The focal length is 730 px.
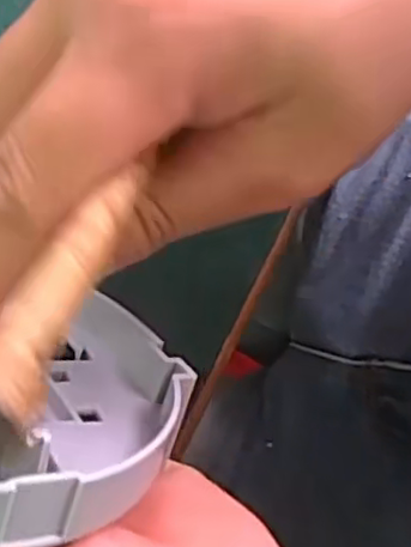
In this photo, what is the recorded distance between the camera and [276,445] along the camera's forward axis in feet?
1.399

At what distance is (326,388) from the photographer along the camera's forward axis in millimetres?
416

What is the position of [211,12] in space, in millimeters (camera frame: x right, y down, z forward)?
(1, -47, 125)

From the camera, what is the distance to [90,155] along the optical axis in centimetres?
12.7

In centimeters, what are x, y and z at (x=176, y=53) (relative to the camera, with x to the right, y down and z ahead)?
(-0.5, -3.9, 12.5)

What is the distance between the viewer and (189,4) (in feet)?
0.409

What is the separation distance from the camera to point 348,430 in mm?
404

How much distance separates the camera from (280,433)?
1.400ft

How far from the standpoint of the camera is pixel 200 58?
12.7 centimetres

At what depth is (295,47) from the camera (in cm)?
13.2

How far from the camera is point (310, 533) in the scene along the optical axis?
1.316 feet

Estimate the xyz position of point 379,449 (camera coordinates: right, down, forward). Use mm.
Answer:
(82, 81, 391)

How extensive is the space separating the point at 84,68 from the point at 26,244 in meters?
0.034
